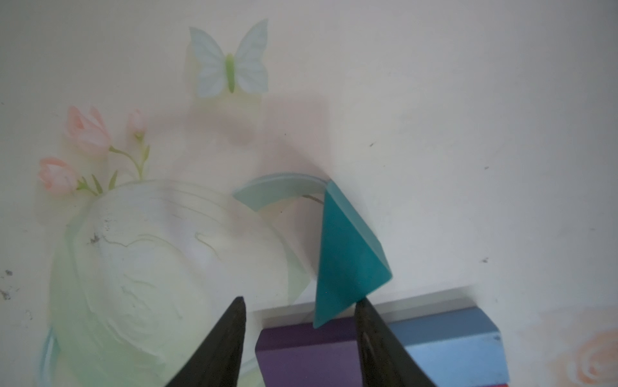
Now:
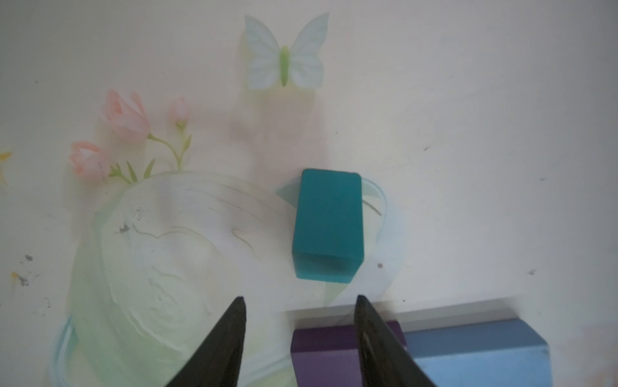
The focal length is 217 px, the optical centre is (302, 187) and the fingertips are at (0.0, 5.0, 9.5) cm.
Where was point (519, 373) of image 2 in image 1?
[474, 361]
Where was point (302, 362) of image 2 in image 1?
[268, 360]
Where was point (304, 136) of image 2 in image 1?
[254, 139]
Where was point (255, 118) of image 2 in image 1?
[207, 125]
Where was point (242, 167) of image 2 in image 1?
[200, 173]
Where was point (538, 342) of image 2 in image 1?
[490, 330]
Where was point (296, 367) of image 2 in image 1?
[262, 366]
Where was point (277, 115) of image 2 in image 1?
[228, 120]
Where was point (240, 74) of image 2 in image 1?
[190, 83]
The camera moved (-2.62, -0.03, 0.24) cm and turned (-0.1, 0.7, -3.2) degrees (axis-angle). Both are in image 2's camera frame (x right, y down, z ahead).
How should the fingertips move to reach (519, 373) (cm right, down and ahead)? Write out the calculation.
Same point in image 1: (474, 361)
Lens distortion: small
Without the rotation = (474, 361) rotated by (0.1, -0.7, 3.2) degrees = (460, 368)
Shift in x = 460 - 519 = -59 px
Pixels from centre = 460 - 302 = 158 px
Depth = (focal length * move right - pixels from centre * move ahead) / shift = (217 * (-2.62) - 158 * 0.24) / (-59) = (-568.54 - 37.92) / (-59) = -606.46 / (-59) = 10.3 cm
Right of the camera ~ 10.3 cm
Down from the camera ~ 8.3 cm
From the fingertips = (right, down, depth) - fingertips = (10.3, 8.3, 10.3) - (0.0, 5.0, 9.5) = (10.3, 3.3, 0.8) cm
Would closing now pinch that exact spot? no
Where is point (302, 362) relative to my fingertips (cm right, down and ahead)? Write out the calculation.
Same point in image 1: (268, 360)
Lens distortion: small
Without the rotation = (268, 360) rotated by (0.1, -0.7, 3.2) degrees = (256, 358)
Shift in x = 256 - 302 = -46 px
Pixels from centre = 256 - 302 = -46 px
Depth = (focal length * move right - pixels from centre * move ahead) / shift = (217 * (-2.62) - (-46) * 0.24) / (-46) = (-568.54 - (-11.04)) / (-46) = -557.5 / (-46) = 12.1 cm
Right of the camera ~ 0.0 cm
Down from the camera ~ 9.2 cm
From the fingertips = (right, down, depth) - fingertips = (0.0, 9.2, 12.1) - (0.0, 5.0, 9.5) = (0.0, 4.2, 2.6) cm
Would closing now pinch that exact spot? no
